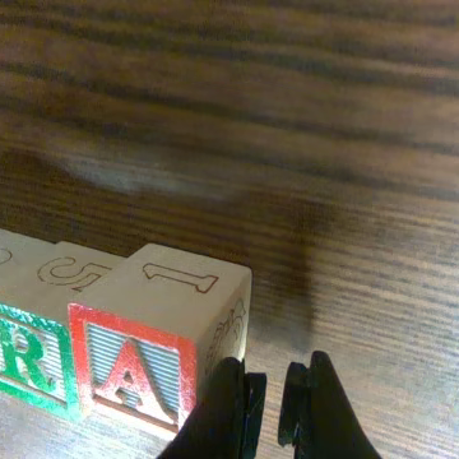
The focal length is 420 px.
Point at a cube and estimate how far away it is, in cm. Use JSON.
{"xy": [22, 306], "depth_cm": 9.5}
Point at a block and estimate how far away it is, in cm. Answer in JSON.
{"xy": [157, 318], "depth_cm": 8.5}
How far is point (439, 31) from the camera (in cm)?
7.1
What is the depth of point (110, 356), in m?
0.089
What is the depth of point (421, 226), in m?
0.084
